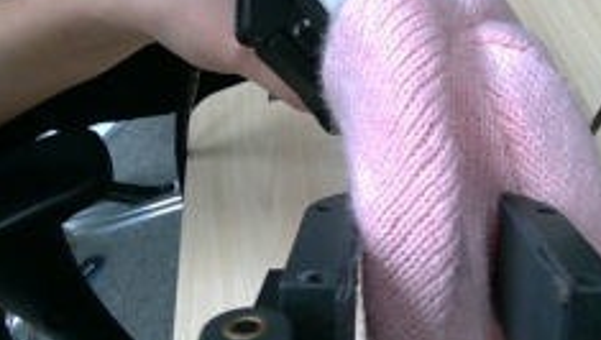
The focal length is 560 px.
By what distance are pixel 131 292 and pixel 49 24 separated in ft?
3.51

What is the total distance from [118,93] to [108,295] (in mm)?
461

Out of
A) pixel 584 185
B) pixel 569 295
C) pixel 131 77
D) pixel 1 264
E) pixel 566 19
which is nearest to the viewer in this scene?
pixel 569 295

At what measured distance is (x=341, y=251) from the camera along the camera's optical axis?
0.08 meters

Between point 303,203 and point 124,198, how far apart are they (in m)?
1.13

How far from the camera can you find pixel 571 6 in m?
0.39

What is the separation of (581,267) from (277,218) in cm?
31.1

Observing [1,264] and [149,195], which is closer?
[1,264]

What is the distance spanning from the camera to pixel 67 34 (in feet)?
1.04

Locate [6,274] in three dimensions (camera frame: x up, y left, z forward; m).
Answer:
(-0.087, 0.237, 0.480)

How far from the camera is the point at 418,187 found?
8.8cm

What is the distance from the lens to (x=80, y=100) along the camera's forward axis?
1.36 m

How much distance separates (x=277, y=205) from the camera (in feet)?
1.27

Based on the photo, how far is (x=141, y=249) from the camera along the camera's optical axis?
135.8cm

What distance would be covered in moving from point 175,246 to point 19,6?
1043 mm

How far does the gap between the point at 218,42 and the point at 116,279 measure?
1.18 m

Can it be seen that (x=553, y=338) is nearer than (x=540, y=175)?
Yes

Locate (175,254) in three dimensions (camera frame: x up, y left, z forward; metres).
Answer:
(-0.195, 0.282, 1.308)

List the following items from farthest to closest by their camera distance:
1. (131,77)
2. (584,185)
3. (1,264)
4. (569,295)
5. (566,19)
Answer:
(131,77), (1,264), (566,19), (584,185), (569,295)

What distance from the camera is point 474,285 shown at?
91mm

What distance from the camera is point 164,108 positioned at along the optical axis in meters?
1.36

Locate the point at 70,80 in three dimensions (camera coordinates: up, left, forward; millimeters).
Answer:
(53, 136, 356)

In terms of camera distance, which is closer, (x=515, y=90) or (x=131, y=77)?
(x=515, y=90)
